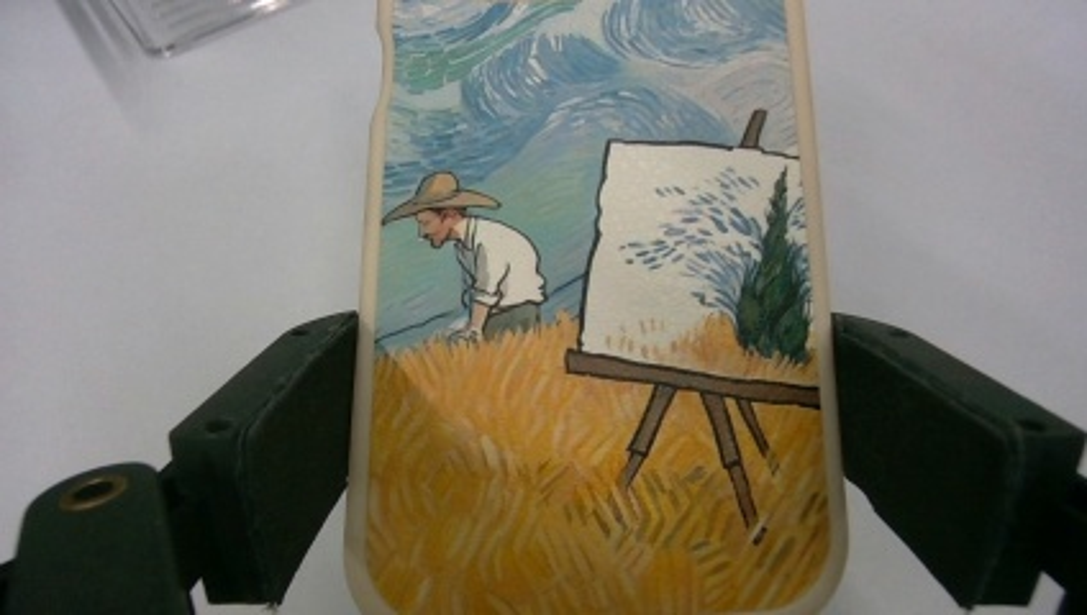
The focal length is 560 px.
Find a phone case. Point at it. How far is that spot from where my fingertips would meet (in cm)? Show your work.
Where the fingertips would meet: at (586, 339), depth ~ 11.2 cm
Phone case: at (575, 385), depth ~ 7.8 cm
Forward = object depth - fingertip depth = 7.8 - 11.2 = -3.4 cm
Right of the fingertips ~ -0.4 cm
Down from the fingertips ~ 0.4 cm
Straight-line distance = sqrt(forward**2 + right**2 + down**2) = sqrt((-3.4)**2 + (-0.4)**2 + 0.4**2) = 3.4 cm
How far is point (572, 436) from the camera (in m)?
0.077
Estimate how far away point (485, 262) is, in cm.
8.2
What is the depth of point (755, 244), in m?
0.081
